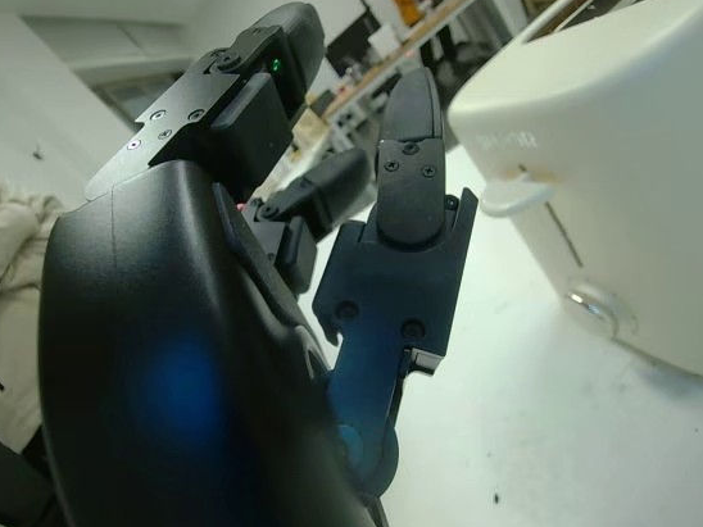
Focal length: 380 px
the surface at column 454, row 472 further than 38 centimetres from cam
Return a boolean.
Answer:
False
the surface at column 485, row 513 further than 10 centimetres from cam
Return a boolean.
Answer:
True
the surface at column 653, row 314 further than 9.7 centimetres from cam
Return a boolean.
Answer:
True
the surface at column 4, row 468 further than 200 centimetres from cam
Return a boolean.
Answer:
False
the surface at column 674, row 454 further than 8.5 centimetres from cam
Return a boolean.
Answer:
True
